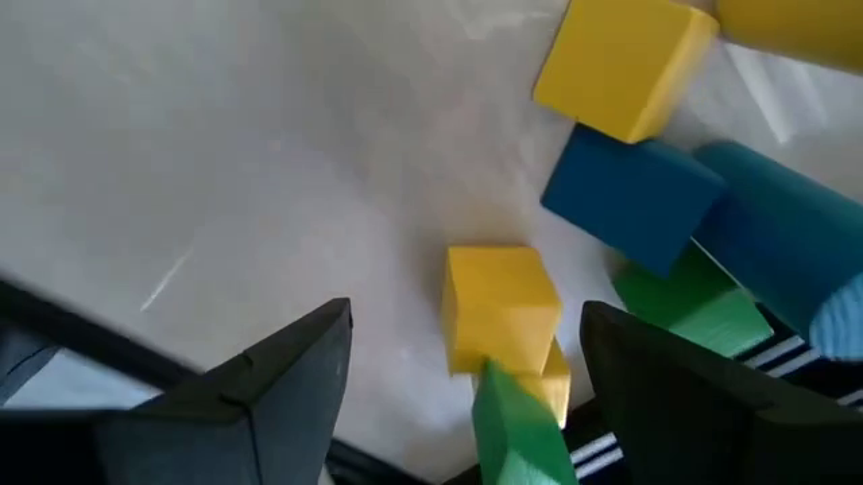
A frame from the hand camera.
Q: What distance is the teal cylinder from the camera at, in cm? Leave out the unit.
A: 10.1
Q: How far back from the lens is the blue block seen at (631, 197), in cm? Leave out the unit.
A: 12.2
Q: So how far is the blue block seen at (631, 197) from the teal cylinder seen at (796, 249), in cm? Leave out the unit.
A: 3.9
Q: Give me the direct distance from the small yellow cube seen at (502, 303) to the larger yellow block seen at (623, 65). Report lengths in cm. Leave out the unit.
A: 6.9
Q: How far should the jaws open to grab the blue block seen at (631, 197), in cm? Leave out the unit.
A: 4.1
